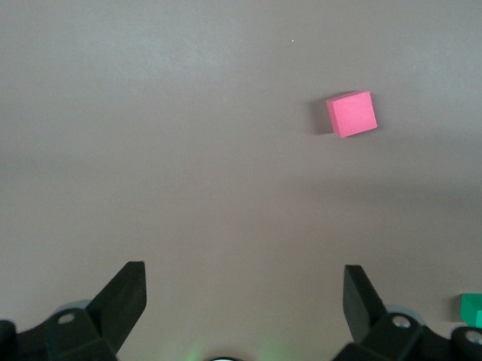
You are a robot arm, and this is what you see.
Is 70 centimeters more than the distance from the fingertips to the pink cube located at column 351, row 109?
Yep

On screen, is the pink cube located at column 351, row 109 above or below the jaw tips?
Above

